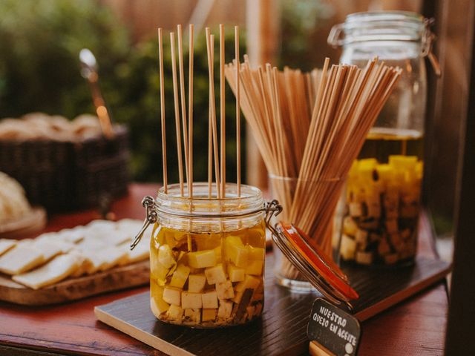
If I'm looking through this camera, how far away is the glass jar lid @ (379, 27), in mm? Return JSON. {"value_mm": 904}
is the metal serving utensil @ (96, 90) behind the large glass jar with lid @ (386, 140) depth-wise
Return JSON. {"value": true}
Please report the distance between the lens and pixel (14, 228). I need it in mm. Return JSON. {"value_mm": 1066}
Can you tell how far pixel (389, 43) is from the camera, in mm? Return JSON. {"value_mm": 922}
